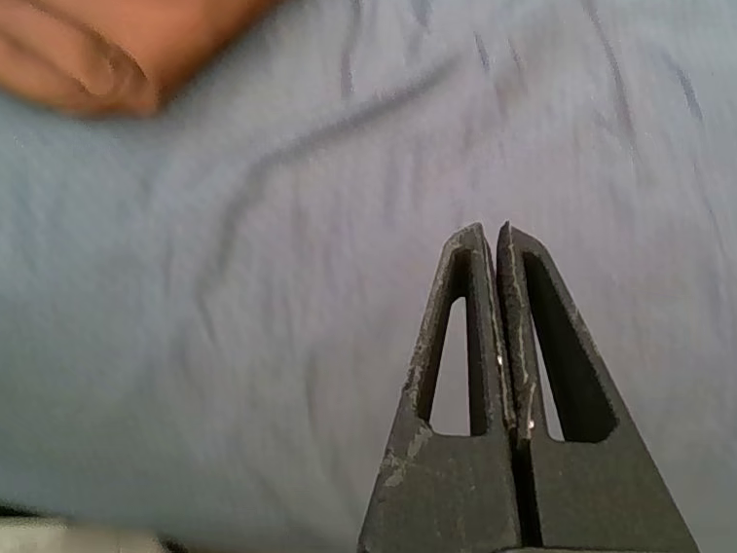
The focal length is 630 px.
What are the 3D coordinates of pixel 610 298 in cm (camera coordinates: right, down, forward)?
(11.1, 1.0, 27.7)

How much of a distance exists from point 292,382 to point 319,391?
0.014m

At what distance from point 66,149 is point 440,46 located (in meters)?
0.200

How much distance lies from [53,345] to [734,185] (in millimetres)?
339

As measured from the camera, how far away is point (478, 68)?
0.326 metres

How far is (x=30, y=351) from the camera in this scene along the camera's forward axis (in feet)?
1.063

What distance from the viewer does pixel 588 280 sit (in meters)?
0.281

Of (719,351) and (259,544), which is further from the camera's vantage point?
(259,544)

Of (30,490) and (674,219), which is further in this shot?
(30,490)

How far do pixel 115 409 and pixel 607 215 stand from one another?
26.1cm

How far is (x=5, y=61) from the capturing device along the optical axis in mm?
344

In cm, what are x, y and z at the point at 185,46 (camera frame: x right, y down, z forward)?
(-9.1, -11.5, 32.4)

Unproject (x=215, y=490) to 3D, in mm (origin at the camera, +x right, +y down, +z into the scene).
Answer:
(-79, 112, 341)

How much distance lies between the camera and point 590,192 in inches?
11.58

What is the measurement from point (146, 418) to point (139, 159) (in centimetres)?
12.9

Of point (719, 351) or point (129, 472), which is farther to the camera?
point (129, 472)

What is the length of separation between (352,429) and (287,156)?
5.37 inches

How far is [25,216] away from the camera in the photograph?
1.050 ft

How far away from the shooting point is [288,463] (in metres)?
0.319

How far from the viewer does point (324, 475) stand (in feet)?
1.041

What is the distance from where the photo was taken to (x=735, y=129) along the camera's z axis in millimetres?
297
